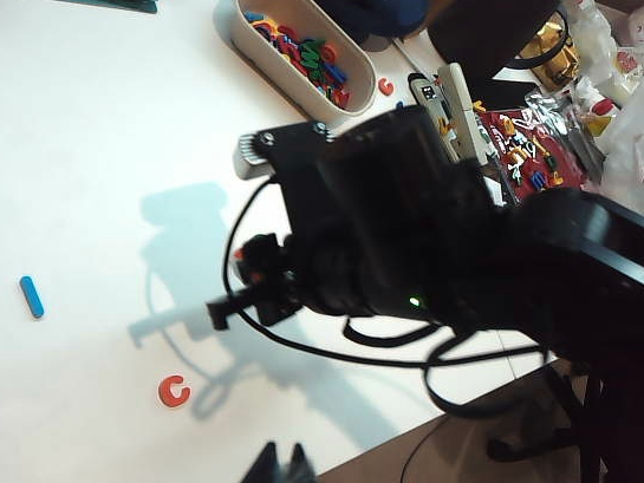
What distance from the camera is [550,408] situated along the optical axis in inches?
76.27

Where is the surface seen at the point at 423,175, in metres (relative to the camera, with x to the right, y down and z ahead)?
(0.047, -0.030, 0.245)

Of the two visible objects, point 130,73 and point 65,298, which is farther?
point 130,73

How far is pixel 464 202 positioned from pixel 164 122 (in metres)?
0.36

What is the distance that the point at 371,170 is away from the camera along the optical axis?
24.1 cm

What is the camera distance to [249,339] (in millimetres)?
485

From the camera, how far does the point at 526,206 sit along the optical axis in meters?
0.26

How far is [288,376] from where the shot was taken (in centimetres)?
49.3

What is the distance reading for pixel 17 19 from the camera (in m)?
0.47

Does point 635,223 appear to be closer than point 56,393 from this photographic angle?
Yes

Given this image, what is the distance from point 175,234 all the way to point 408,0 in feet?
1.44

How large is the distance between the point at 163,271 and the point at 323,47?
13.72 inches

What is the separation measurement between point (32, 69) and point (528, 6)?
2.156 ft

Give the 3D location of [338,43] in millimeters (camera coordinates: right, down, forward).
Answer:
(20, -240, 652)

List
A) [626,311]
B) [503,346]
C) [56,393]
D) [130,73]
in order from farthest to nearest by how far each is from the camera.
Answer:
[503,346]
[130,73]
[56,393]
[626,311]

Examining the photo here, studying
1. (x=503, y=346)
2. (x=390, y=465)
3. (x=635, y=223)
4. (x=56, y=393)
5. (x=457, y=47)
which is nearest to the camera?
(x=635, y=223)

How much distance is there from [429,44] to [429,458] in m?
1.20

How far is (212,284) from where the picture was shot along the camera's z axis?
484 millimetres

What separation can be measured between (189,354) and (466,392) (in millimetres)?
329

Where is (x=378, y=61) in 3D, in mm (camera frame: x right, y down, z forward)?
(79, -250, 749)

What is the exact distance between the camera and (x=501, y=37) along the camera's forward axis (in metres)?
0.82

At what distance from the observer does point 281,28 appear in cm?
64.4

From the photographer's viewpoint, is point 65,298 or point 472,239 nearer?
point 472,239
